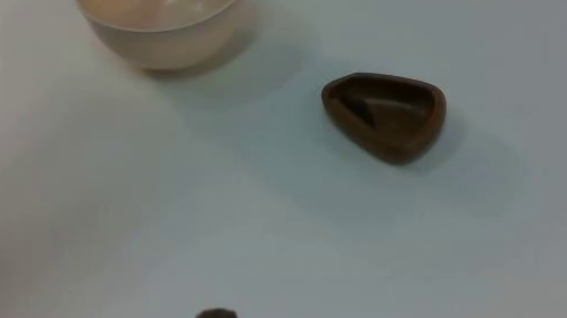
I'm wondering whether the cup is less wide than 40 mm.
no
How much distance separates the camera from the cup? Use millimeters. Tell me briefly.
Along the camera's viewing axis, the cup is 532 mm out.
